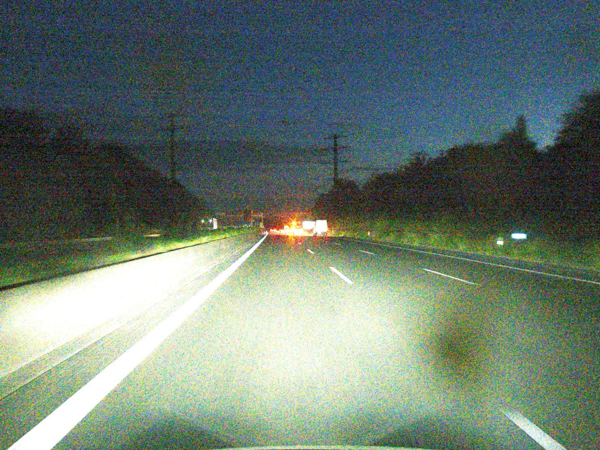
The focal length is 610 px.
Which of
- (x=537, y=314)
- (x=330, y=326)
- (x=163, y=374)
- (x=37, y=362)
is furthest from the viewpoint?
(x=537, y=314)

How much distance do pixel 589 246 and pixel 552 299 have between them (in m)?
13.6

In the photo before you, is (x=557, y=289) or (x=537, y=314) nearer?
(x=537, y=314)

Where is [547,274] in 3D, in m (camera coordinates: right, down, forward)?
(8.07, 1.54, 19.76)

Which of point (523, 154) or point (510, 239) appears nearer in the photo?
point (510, 239)

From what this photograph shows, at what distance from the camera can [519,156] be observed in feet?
164

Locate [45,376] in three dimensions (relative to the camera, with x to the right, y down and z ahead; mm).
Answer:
(-2538, 1446, 6051)

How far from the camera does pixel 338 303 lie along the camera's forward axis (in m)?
12.2

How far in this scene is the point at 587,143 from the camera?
113 feet

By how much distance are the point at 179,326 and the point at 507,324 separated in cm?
520

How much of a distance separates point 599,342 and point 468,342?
179cm

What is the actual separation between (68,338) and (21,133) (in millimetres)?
73562

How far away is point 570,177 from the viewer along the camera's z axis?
37.4 m

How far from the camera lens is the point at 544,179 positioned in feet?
146

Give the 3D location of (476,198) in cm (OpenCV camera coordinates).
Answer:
(1470, -212, 5046)

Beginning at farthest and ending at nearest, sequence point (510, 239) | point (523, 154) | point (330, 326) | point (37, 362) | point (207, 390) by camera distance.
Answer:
point (523, 154), point (510, 239), point (330, 326), point (37, 362), point (207, 390)

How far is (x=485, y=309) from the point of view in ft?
37.3

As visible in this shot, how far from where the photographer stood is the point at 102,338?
317 inches

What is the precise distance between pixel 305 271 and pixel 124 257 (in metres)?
8.85

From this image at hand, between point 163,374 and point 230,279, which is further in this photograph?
point 230,279

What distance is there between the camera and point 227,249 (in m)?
33.0

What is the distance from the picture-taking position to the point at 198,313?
10.6 metres

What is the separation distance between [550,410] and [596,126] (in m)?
42.0
